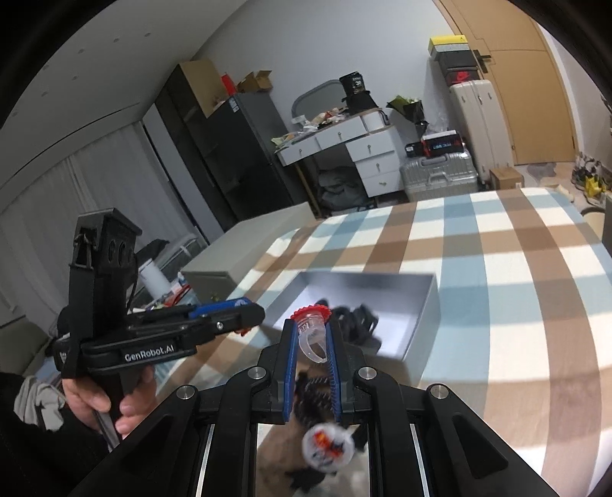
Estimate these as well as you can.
Input: What depth would a depth sensor at the camera report for the spot at pixel <155, 163>? Report lengths in mm. A rough figure will do. Just the number.
Output: 2584
Input: How far away from the viewer does the spot at pixel <480, 148> sit? Report lengths in mm. A rough figure will do. Just the number.
Output: 1066
Input: What's the distance from my viewpoint to the spot at pixel <410, 321>? Report lengths in mm. A rough figure will do. Just the number.
Output: 243
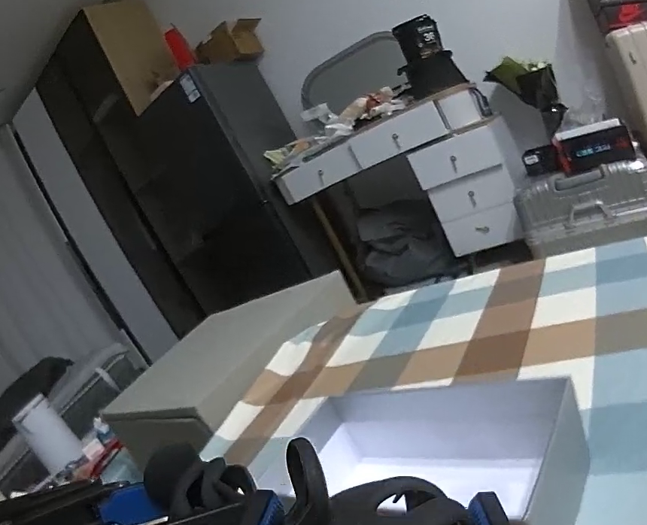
Input: What depth would a depth sensor at the camera report for the spot at pixel <282, 168>? Report lengths in mm. A rough figure will do. Just the number.
Output: 2094
Input: How far away from the viewer does the spot at pixel <31, 392> sit? Report lengths in mm. A rough figure will do. Just the number.
Output: 1937
Input: What's the distance from my viewpoint to the spot at pixel <102, 121>? Report lengths in mm. A rough figure will do. Just the number.
Output: 2514
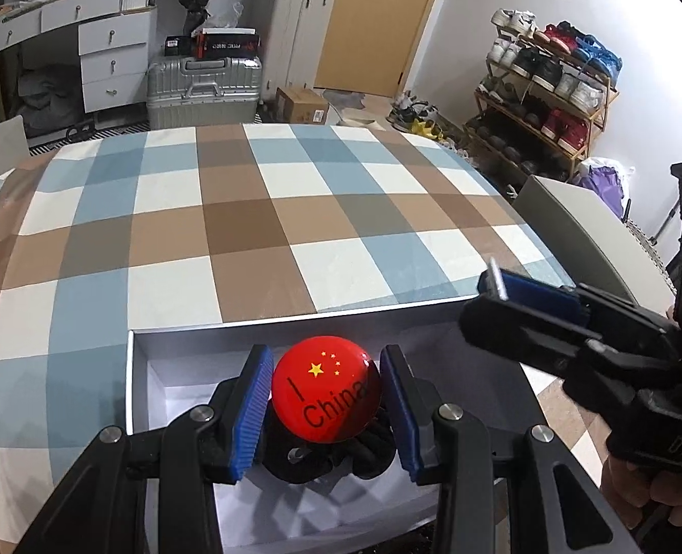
Input: What depth would a depth sensor at the camera report for the spot at pixel <358, 525>? Report lengths in mm. A rough figure will do. Just the number.
Output: 121
Input: How far away from the viewer does the spot at pixel <336, 452> sit? Report lengths in mm. A rough figure will do. Just the number.
Output: 123
Input: What's the distance from my viewpoint to the spot at pixel <242, 45>? Report lengths in mm. A rough figure will do. Just the number.
Output: 941
